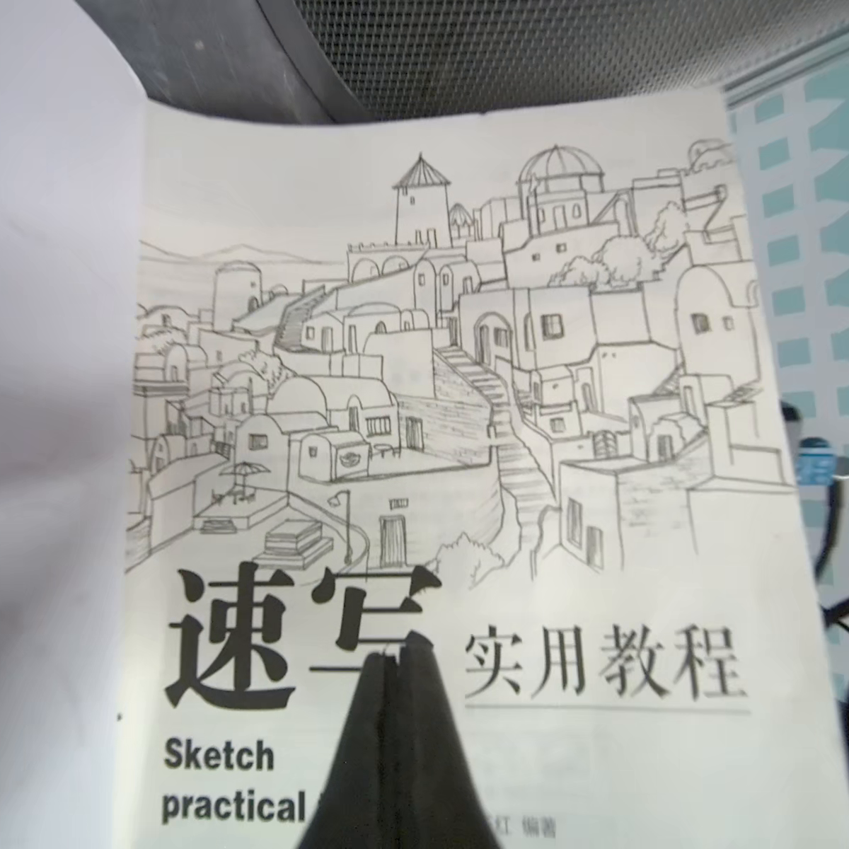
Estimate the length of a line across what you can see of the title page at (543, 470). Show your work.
Actual size: about 19.0 cm
Edges: (128, 470), (794, 470)
Size in the image = 794 - 128 = 666 px
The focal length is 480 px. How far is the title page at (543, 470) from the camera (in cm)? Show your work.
Depth = focal length * actual size / size in the image = 480 * 19.0 / 666 = 13.7 cm
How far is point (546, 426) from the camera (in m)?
0.144
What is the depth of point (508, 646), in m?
0.137
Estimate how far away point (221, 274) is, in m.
0.155
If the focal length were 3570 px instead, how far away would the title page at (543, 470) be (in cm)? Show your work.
Depth = focal length * actual size / size in the image = 3570 * 19.0 / 666 = 101.8 cm
